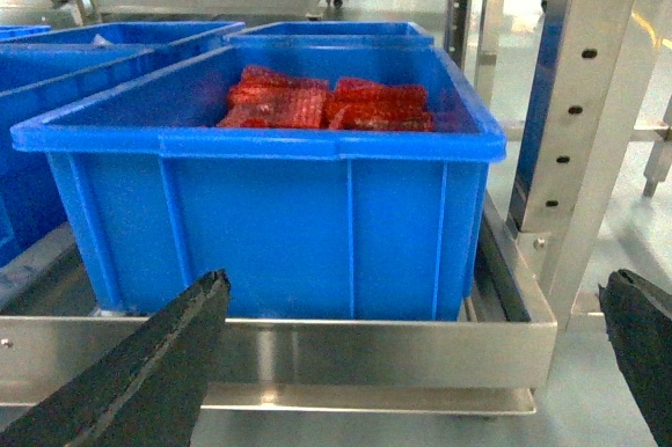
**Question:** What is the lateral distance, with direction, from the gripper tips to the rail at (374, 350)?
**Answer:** 9 millimetres left.

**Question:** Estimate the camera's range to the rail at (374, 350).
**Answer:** 361 millimetres.

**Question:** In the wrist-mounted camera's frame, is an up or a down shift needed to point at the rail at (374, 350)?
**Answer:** Down.

